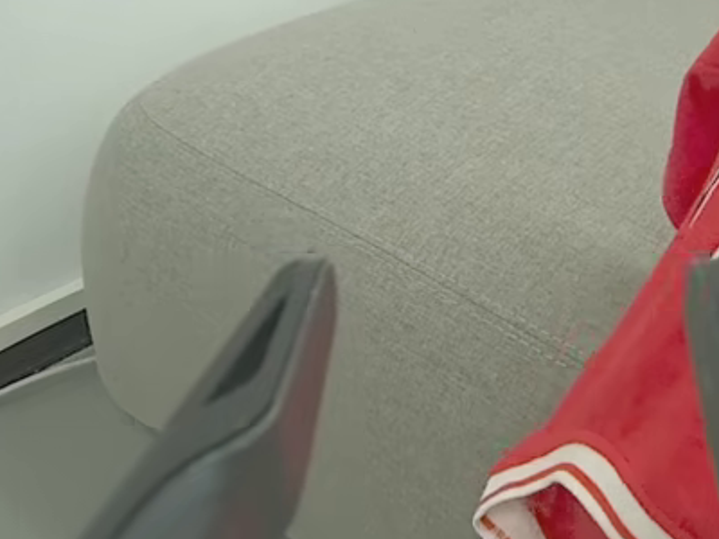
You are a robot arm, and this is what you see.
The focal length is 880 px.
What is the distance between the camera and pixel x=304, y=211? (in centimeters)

43.6 centimeters.

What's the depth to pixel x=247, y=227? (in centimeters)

44.9 centimeters.

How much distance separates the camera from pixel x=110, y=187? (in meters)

0.518 meters.

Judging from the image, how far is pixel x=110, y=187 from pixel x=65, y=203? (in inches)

7.9 inches.

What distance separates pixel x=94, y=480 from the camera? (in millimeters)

654 millimeters.

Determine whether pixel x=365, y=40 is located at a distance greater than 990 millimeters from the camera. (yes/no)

No.

